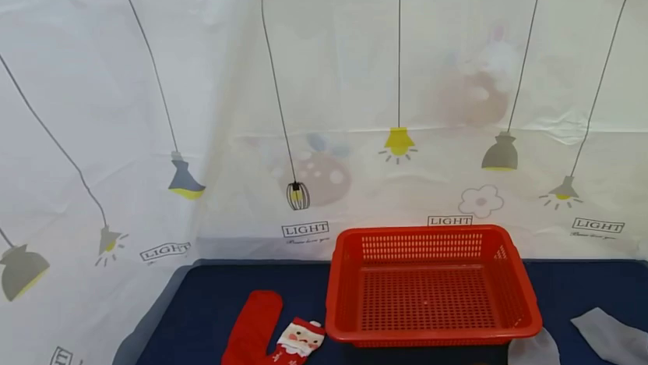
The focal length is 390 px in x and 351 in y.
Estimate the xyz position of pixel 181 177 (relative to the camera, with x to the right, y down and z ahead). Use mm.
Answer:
(-238, -10, 711)

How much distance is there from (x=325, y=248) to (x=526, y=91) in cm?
51.1

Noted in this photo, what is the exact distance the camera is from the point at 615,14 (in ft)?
1.587

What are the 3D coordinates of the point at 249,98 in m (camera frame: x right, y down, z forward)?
(-0.115, -0.147, 0.643)

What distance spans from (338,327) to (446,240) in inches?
12.01

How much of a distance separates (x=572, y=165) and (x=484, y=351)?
39.0 centimetres

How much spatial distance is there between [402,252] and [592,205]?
1.272 feet

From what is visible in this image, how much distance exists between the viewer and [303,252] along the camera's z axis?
84.2cm

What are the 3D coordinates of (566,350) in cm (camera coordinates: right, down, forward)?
(41.6, 32.3, 61.8)

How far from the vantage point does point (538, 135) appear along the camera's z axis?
2.020ft

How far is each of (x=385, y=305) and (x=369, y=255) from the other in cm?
12.0

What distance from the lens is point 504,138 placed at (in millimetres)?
643

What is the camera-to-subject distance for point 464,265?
787 millimetres

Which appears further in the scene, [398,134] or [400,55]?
[398,134]

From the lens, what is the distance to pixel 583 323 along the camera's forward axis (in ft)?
2.110

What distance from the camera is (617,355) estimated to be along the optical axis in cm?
58.6

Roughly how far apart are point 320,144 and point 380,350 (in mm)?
415

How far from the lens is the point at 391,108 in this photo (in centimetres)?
62.8

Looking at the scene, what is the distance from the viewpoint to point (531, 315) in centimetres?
58.0
